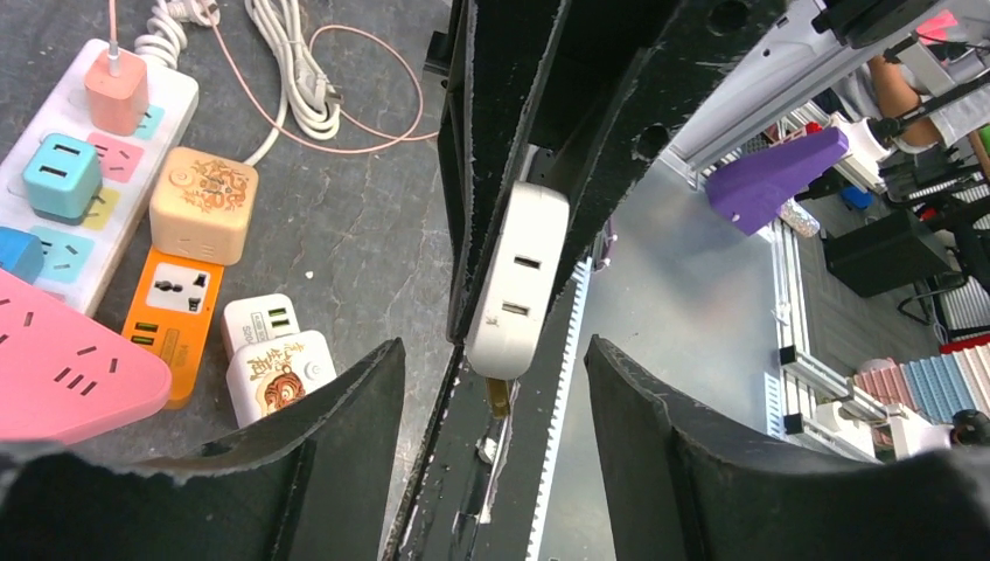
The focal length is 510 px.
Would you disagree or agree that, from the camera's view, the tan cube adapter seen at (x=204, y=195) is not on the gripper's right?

agree

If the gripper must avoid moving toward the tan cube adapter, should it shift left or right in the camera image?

right

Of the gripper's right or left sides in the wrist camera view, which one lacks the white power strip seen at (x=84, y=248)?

right

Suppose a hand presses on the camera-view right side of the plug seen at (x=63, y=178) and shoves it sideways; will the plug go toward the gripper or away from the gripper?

away from the gripper

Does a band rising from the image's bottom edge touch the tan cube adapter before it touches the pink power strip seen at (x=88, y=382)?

no

